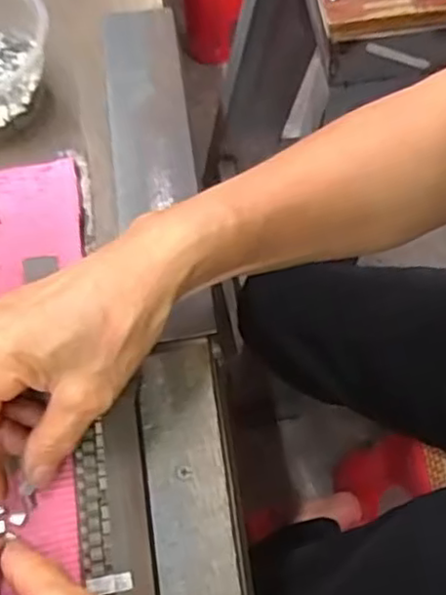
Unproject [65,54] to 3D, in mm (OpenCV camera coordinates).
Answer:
(-101, -159, 480)

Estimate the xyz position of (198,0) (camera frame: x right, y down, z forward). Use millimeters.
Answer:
(-38, -574, 1388)

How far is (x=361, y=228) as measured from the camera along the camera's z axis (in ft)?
1.165

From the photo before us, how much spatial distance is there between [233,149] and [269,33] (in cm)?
24.8

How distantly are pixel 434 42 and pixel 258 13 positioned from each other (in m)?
0.358

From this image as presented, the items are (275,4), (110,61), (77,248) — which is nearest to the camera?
(77,248)

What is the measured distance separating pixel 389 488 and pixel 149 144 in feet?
1.736

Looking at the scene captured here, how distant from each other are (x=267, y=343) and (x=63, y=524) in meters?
0.448

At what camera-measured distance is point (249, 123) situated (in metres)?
1.049

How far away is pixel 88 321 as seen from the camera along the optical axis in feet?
0.969

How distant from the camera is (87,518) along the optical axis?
1.038 feet

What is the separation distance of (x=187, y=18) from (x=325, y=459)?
3.141 feet

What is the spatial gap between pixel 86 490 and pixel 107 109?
252 mm

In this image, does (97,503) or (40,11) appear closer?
(97,503)

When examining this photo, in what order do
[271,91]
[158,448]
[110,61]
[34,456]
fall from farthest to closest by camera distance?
[271,91] > [110,61] > [158,448] > [34,456]

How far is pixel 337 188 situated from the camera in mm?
336

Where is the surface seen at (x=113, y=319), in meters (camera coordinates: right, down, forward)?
(-0.046, 0.011, 0.298)

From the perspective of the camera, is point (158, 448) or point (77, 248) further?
point (77, 248)

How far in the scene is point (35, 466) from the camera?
322 mm

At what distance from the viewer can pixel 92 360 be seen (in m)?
0.297

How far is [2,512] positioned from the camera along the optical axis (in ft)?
1.086

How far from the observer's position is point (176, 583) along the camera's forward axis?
0.317m

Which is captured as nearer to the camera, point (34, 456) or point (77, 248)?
point (34, 456)
